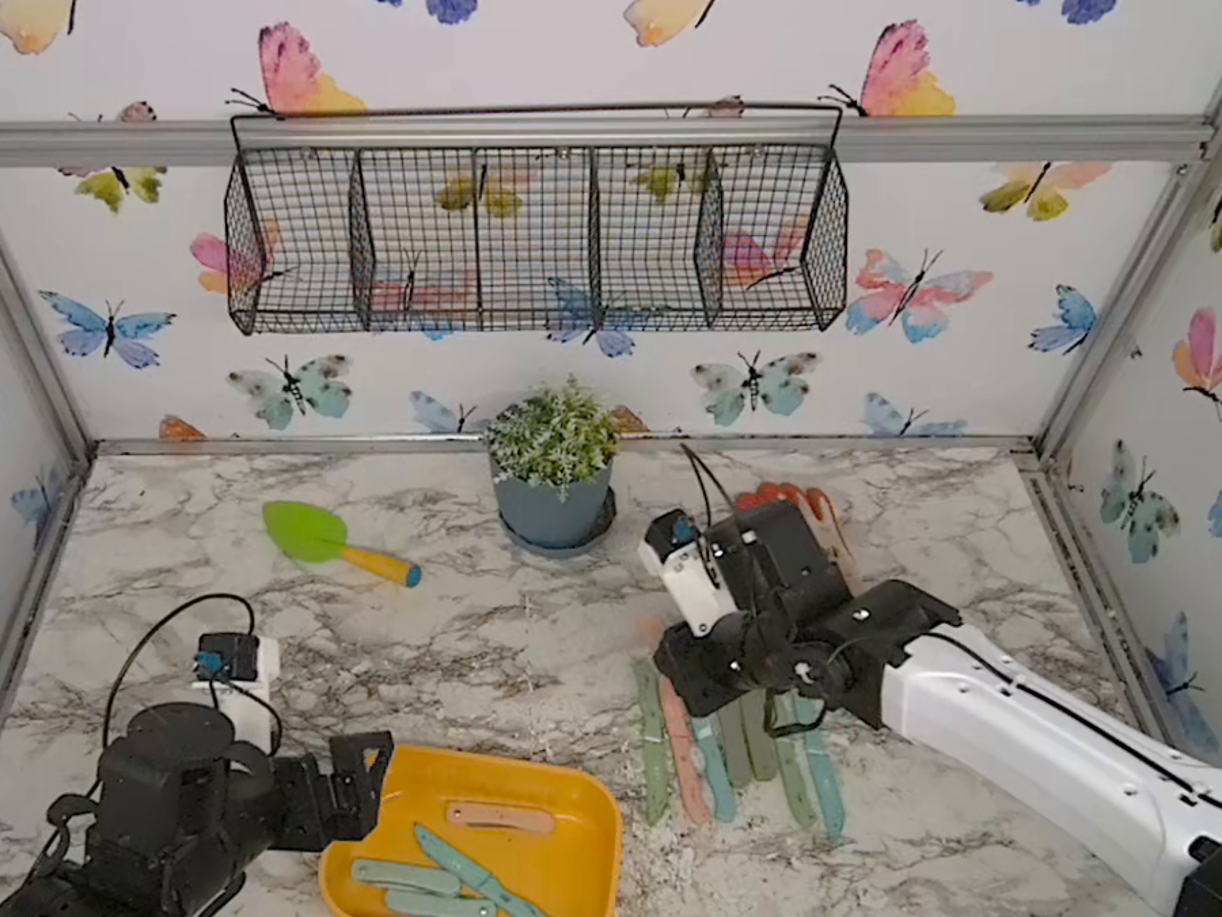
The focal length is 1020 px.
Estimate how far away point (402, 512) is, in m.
1.172
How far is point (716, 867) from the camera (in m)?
0.909
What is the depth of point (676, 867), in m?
0.910
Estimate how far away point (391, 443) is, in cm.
126.8
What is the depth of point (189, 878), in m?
0.572
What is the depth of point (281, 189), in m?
0.972
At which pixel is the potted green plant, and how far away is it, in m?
(554, 450), 1.012 m
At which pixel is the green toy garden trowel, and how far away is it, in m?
(312, 533), 1.155 m
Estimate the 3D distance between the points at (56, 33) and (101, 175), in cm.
13.8
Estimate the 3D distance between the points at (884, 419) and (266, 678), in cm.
88.9
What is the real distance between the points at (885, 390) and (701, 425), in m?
0.221
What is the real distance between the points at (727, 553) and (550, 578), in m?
0.440
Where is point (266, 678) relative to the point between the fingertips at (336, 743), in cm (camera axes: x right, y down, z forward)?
-2.9, -6.0, -9.1
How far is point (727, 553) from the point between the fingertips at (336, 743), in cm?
31.6
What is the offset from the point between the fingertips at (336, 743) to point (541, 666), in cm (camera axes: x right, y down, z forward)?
15.8, -2.3, 28.3
